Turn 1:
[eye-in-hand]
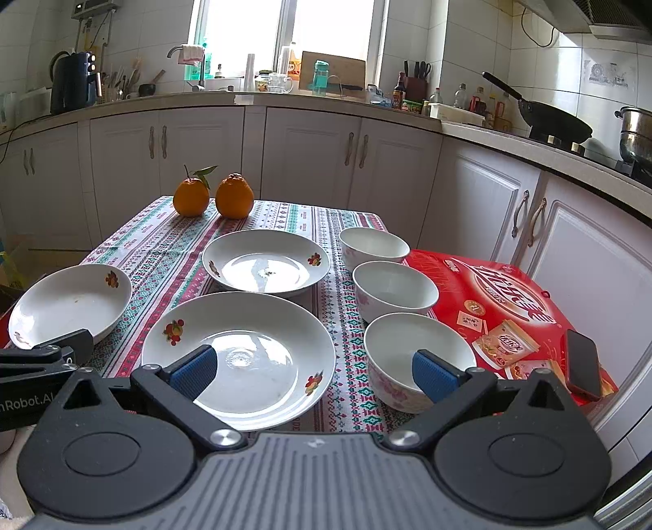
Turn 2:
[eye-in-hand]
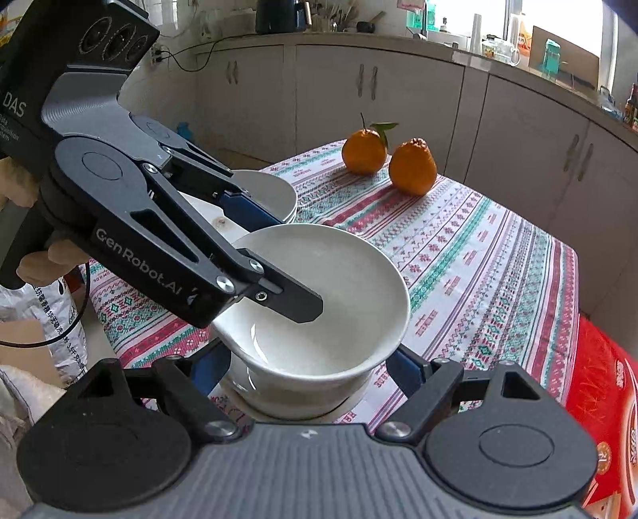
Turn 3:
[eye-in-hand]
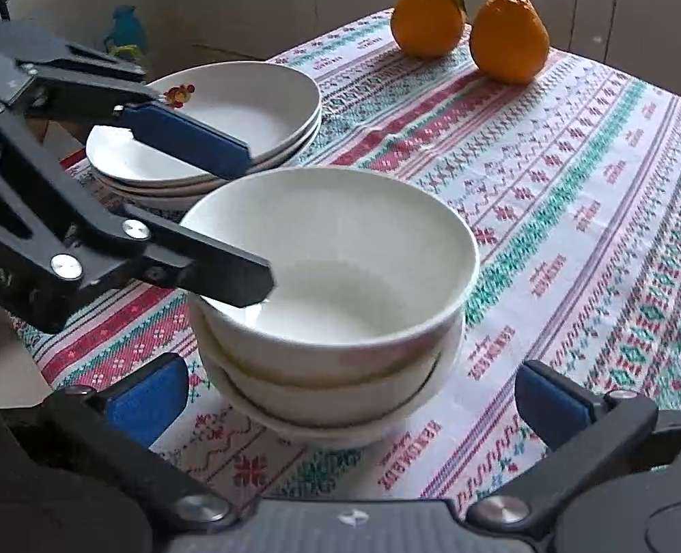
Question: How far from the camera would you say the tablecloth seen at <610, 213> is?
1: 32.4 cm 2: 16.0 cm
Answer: 1

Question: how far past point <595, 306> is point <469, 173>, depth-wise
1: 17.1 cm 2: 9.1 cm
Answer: 2

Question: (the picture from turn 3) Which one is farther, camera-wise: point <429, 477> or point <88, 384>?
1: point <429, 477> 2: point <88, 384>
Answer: 2

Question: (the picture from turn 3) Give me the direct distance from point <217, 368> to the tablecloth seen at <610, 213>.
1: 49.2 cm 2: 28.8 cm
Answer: 2

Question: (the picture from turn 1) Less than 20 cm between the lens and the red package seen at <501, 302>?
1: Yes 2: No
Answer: 2

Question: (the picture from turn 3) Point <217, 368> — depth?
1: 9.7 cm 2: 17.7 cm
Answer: 2

